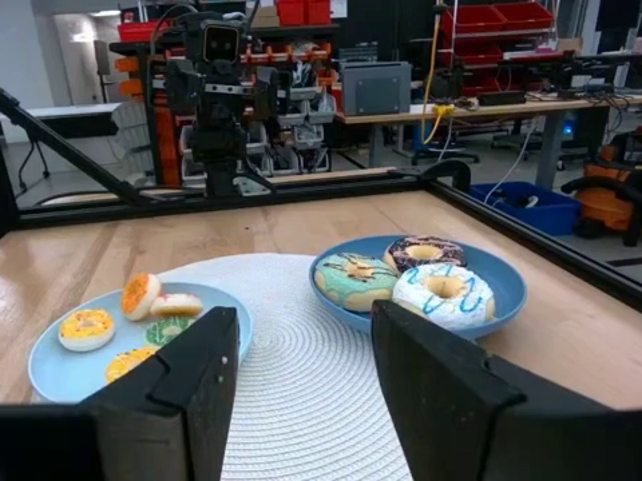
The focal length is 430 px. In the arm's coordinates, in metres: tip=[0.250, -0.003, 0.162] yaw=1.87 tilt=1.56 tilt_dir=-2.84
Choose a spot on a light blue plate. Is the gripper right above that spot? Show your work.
Light blue plate: at (54, 364)
Spot straight below the gripper: below the picture
Offset right in the picture ≈ -0.197 m
Offset up in the picture ≈ 0.201 m
Picture right, in the arm's axes = (cos(yaw), sin(yaw)) = (cos(1.87), sin(1.87)) = (-0.295, 0.956)
Picture up, in the arm's axes = (-sin(yaw), cos(yaw)) = (-0.956, -0.295)
Move = offset right * picture right + offset up * picture up = -0.197 * (-0.295, 0.956) + 0.201 * (-0.956, -0.295) = (-0.134, -0.248) m
Target = tip + move = (0.250, -0.003) + (-0.134, -0.248) = (0.116, -0.251) m
Length of the move = sqrt((-0.134)^2 + (-0.248)^2) = 0.282 m
Lined up (within 0.02 m)? 0.282 >= 0.02, so no
